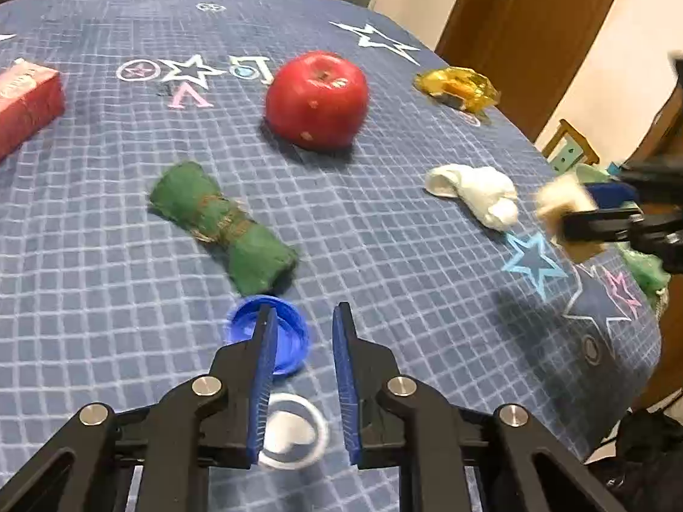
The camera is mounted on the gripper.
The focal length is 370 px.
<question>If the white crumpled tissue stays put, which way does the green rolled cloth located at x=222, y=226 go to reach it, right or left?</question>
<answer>Right.</answer>
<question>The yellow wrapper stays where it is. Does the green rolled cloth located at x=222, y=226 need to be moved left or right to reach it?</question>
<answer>Right.</answer>
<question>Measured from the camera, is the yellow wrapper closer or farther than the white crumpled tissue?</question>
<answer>Farther.</answer>
